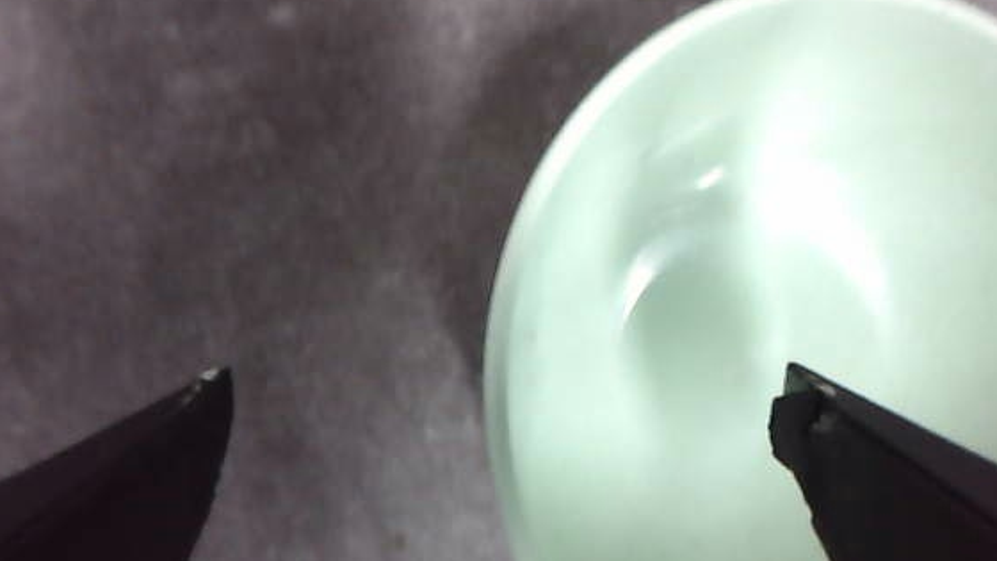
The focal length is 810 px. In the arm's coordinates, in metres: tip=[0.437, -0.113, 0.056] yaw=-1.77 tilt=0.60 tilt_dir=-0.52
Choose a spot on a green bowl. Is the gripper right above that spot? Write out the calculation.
Green bowl: pixel (812, 177)
Where the gripper would land: (507, 394)
Gap right in the image ~ 0.079 m
Gap up in the image ~ 0.050 m
Image right, in the arm's axes = (cos(yaw), sin(yaw)) = (cos(-1.77), sin(-1.77)) = (-0.198, -0.980)
Image up, in the arm's axes = (-sin(yaw), cos(yaw)) = (0.980, -0.198)
Move = gap right * image right + gap up * image up = 0.079 * (-0.198, -0.980) + 0.050 * (0.980, -0.198) = (0.033, -0.087) m
New position = tip + move = (0.437, -0.113) + (0.033, -0.087) = (0.470, -0.200) m
Length of the move = sqrt(0.033**2 + (-0.087)**2) = 0.093 m
Lined up (within 0.02 m)? 0.093 >= 0.02, so no
